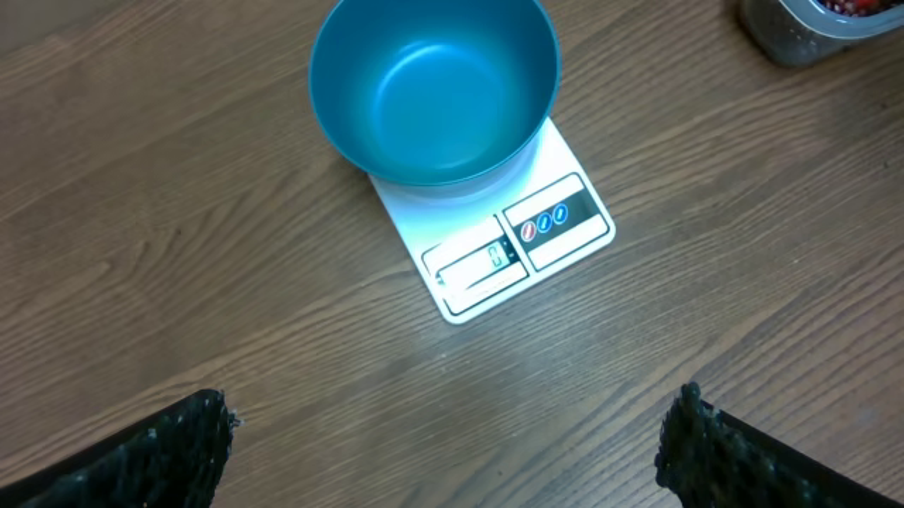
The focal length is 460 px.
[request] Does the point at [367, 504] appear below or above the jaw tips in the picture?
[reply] below
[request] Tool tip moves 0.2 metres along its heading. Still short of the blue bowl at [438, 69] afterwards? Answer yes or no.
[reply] yes
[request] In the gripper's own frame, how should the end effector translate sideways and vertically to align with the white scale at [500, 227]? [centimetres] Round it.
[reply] 4 centimetres to the right, 7 centimetres down
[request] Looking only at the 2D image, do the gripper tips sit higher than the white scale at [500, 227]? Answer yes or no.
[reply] no
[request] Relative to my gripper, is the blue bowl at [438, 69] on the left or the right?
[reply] left
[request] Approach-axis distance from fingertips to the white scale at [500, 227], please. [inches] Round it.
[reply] approximately 10 inches
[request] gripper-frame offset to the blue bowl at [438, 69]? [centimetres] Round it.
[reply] 1 centimetre to the left, 4 centimetres up, 33 centimetres forward
